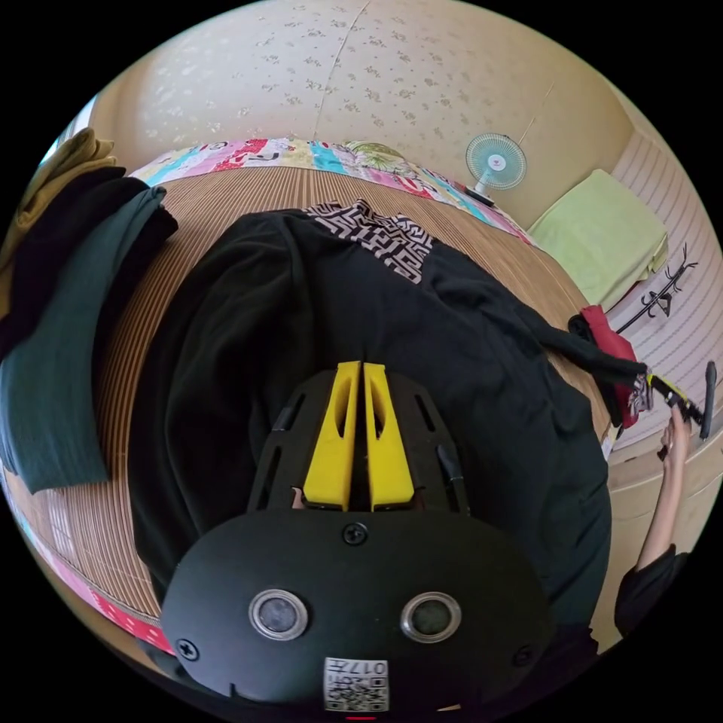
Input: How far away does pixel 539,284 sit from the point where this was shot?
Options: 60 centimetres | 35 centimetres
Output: 60 centimetres
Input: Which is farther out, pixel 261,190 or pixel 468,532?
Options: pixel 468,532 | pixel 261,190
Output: pixel 261,190
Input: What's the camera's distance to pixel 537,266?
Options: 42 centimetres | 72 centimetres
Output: 72 centimetres
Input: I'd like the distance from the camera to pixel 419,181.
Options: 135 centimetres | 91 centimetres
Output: 91 centimetres
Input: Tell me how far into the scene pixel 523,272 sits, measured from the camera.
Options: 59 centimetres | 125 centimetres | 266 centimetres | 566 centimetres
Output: 59 centimetres
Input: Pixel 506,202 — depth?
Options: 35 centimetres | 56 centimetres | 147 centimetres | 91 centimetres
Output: 147 centimetres
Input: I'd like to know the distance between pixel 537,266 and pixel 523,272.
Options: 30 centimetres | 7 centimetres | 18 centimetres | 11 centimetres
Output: 30 centimetres
